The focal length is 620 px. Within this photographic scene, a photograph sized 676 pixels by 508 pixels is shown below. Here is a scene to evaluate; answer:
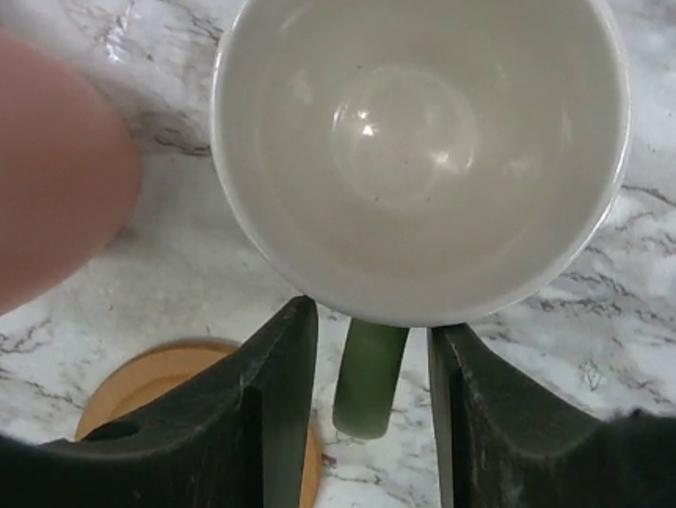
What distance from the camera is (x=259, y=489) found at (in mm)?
91

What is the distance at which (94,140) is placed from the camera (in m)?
0.172

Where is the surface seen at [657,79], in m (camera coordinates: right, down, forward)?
(0.113, -0.062, 0.205)

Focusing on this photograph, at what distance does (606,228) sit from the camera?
214mm

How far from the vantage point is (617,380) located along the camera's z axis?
22.1 cm

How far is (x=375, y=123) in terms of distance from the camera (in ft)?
0.553

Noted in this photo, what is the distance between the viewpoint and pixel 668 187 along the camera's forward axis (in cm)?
21.0

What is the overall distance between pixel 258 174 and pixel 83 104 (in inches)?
2.77

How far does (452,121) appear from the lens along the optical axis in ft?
0.550

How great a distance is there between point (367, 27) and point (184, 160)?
10.1 cm

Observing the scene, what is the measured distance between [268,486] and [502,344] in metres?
0.144

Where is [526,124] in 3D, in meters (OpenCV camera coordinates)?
(0.047, -0.032, 0.148)

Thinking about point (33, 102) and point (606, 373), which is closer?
point (33, 102)

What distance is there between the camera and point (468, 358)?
0.101 m

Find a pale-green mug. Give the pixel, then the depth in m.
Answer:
(421,104), 0.167 m

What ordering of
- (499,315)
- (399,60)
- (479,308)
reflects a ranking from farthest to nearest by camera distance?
(499,315), (399,60), (479,308)

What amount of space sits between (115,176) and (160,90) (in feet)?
0.146
